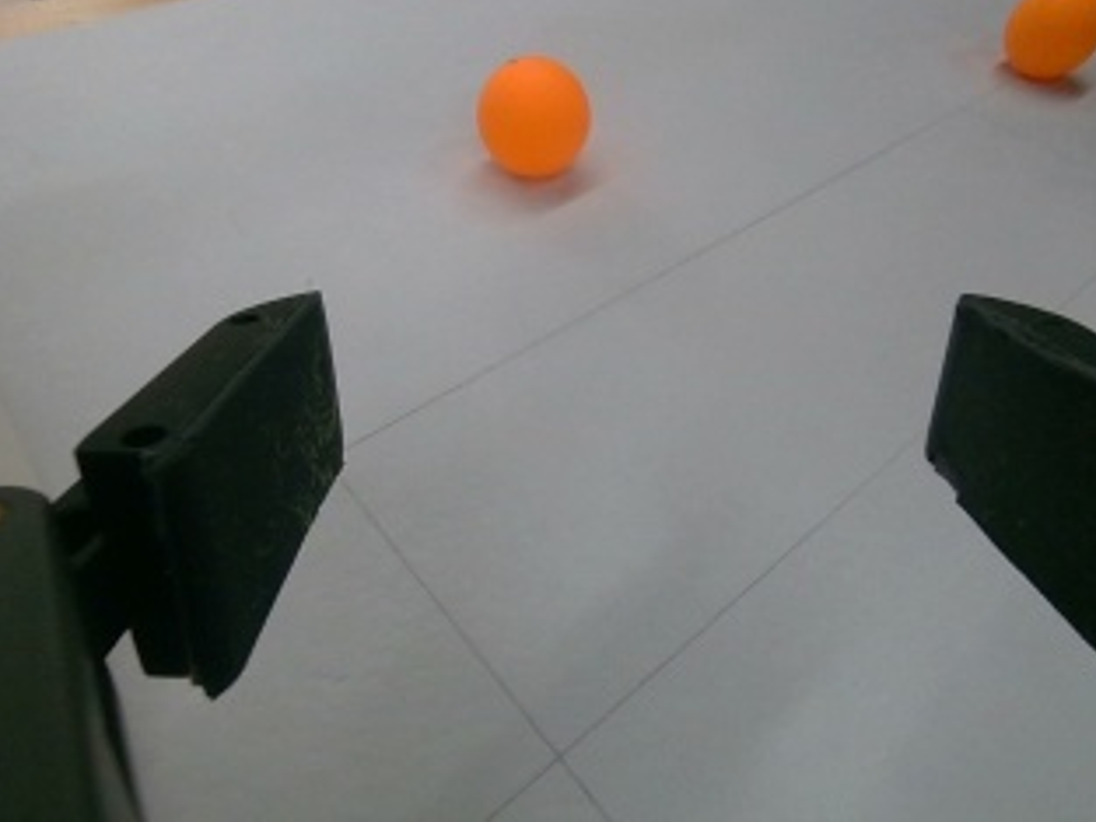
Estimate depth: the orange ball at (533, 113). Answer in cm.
25.2 cm
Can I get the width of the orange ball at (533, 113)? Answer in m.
0.037 m
